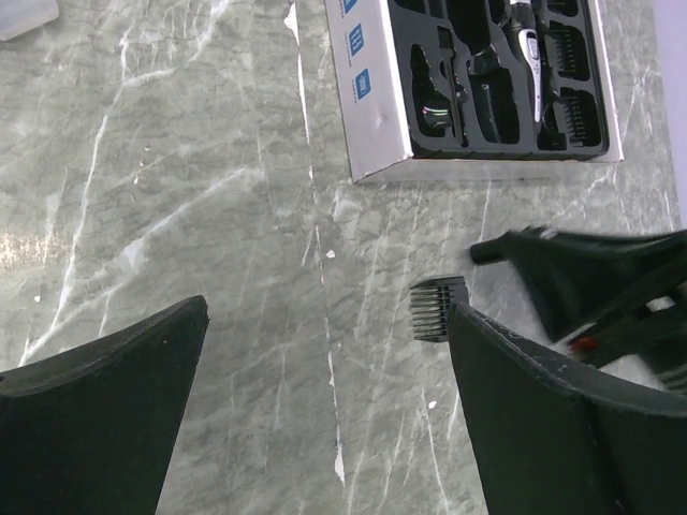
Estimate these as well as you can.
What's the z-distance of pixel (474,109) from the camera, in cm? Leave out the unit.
29.7
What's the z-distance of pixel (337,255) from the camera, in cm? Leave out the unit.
28.8
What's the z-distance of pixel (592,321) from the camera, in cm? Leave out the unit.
23.2
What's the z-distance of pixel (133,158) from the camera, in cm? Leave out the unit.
22.6
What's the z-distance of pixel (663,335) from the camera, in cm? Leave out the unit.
20.1
